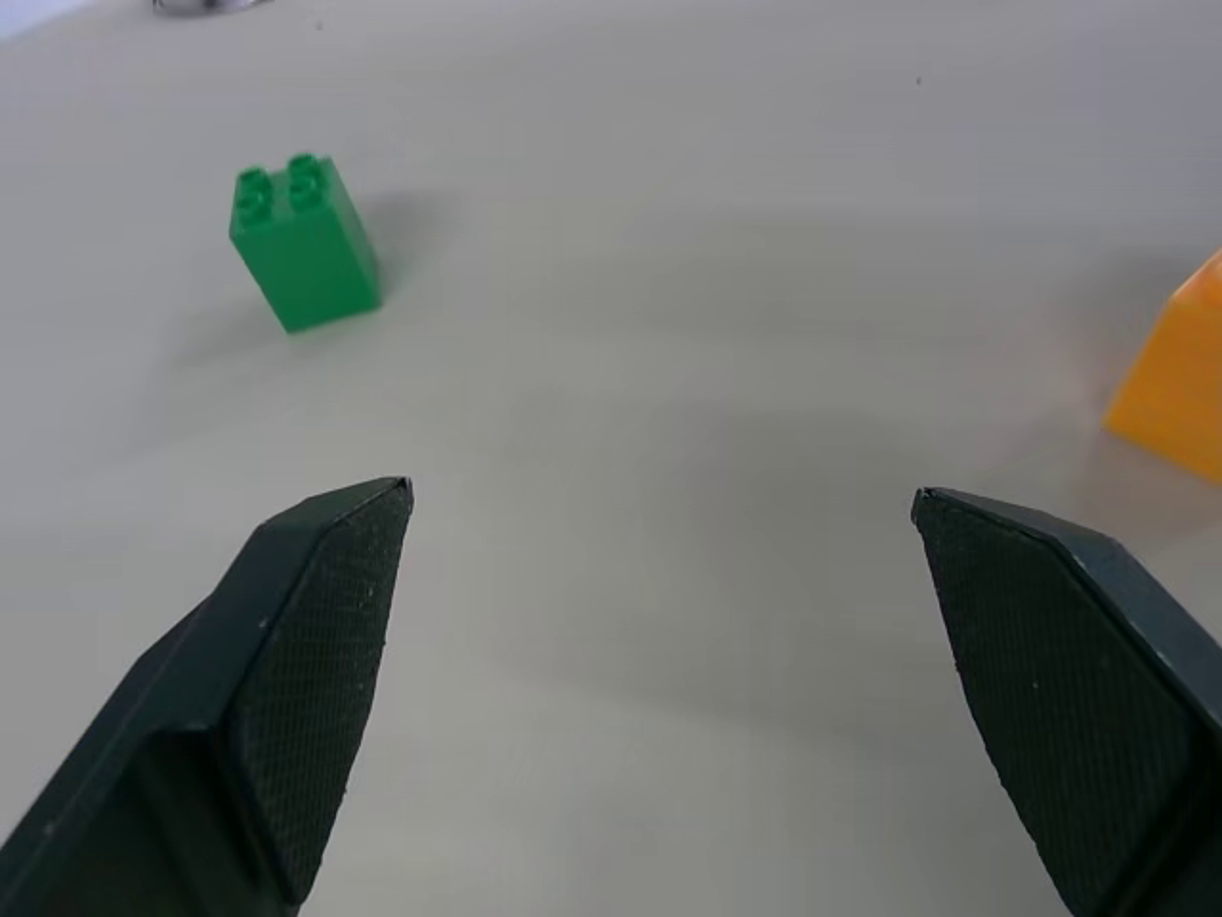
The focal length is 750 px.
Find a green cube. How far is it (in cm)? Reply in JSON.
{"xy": [304, 241], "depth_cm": 23.8}
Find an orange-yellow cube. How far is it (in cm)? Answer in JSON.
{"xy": [1173, 373], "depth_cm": 16.4}
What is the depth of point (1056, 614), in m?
0.07
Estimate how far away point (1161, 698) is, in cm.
6.0
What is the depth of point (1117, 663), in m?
0.06
